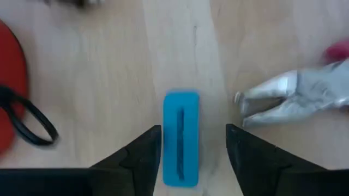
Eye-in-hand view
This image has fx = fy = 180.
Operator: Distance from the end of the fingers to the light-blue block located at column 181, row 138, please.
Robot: 0.9 centimetres
